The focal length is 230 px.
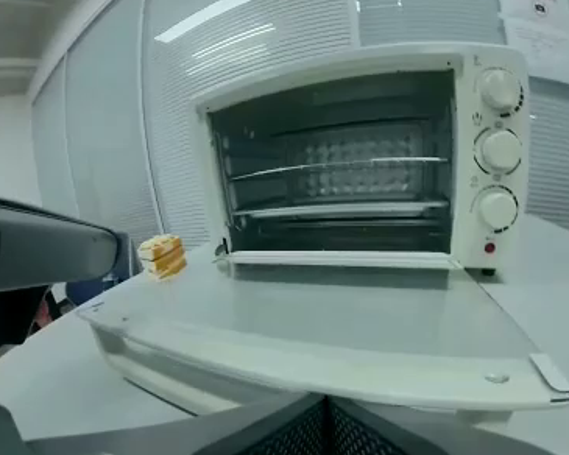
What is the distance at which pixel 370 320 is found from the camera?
184mm

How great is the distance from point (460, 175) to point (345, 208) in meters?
0.140

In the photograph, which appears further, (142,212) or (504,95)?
(142,212)

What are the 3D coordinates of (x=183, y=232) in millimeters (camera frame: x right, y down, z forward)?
(-543, 17, 1253)

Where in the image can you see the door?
[329, 334]

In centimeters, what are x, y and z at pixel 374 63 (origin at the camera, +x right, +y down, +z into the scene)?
(8.6, -17.9, 21.9)

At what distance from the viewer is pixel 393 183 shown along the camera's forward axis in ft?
1.485

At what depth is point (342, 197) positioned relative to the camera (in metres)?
0.501

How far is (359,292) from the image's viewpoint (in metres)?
0.239

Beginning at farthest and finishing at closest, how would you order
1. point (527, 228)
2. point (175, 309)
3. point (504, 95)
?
point (527, 228), point (175, 309), point (504, 95)

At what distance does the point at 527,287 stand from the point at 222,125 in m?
0.468

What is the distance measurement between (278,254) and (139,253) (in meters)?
0.273

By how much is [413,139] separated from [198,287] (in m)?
0.470

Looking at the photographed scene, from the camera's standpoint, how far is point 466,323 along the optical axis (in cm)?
14.9

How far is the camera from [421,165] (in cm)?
42.3

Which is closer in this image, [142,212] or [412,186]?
[412,186]

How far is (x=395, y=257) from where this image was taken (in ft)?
0.826

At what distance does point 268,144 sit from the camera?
0.475 metres
